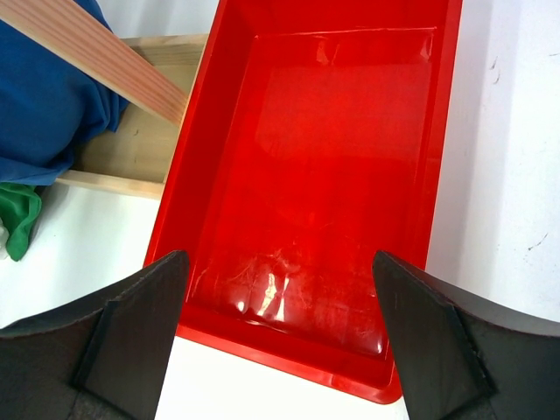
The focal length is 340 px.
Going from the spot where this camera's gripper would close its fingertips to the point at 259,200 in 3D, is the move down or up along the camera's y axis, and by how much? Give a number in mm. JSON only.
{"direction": "up", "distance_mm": 36}

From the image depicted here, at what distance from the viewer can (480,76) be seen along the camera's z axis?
388 mm

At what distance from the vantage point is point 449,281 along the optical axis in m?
0.353

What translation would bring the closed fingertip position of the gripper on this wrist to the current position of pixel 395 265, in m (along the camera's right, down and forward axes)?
(0.041, -0.001, -0.028)

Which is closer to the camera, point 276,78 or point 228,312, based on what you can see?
point 228,312

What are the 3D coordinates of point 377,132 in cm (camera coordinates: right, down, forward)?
(11.3, -9.8, 41.3)

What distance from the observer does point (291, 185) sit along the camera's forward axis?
433mm

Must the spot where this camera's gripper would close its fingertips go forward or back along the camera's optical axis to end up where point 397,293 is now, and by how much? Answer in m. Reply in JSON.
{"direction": "back", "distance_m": 0.031}

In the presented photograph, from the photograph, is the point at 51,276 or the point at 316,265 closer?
the point at 316,265

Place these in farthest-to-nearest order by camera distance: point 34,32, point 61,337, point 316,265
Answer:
point 316,265, point 34,32, point 61,337

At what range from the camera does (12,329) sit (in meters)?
0.067

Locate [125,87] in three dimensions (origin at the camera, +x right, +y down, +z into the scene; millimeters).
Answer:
(-169, -135, 364)

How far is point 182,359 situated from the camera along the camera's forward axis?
432 millimetres

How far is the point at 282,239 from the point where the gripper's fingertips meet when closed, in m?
0.273

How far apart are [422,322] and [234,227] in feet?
1.192

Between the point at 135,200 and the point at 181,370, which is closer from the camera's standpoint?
the point at 181,370

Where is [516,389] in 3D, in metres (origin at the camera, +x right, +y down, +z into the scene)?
(0.042, 0.032, 0.061)

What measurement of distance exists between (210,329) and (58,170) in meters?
0.314

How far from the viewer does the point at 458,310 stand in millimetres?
82

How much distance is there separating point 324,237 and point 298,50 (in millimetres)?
267

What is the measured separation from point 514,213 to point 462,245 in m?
0.060

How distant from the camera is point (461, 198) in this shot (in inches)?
14.44

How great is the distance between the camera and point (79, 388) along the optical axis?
2.75 inches

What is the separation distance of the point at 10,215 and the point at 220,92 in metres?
0.372

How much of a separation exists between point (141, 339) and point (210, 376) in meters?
0.356

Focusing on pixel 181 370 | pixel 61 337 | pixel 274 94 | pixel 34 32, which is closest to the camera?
pixel 61 337

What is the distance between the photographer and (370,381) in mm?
299
